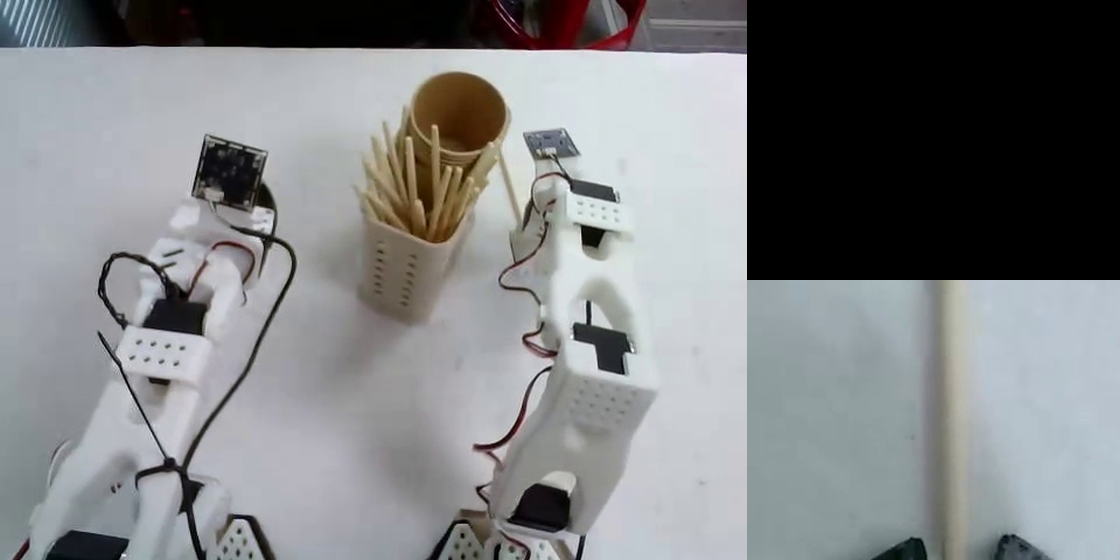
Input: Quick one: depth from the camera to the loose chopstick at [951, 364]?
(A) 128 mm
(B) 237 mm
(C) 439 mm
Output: (A) 128 mm
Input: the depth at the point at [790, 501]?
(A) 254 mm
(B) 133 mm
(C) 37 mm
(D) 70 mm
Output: (B) 133 mm
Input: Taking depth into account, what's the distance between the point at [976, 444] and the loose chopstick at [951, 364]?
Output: 19 mm
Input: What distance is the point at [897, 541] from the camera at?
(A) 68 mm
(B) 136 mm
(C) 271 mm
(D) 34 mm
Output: (B) 136 mm
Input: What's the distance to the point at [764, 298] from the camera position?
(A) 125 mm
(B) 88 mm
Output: (A) 125 mm
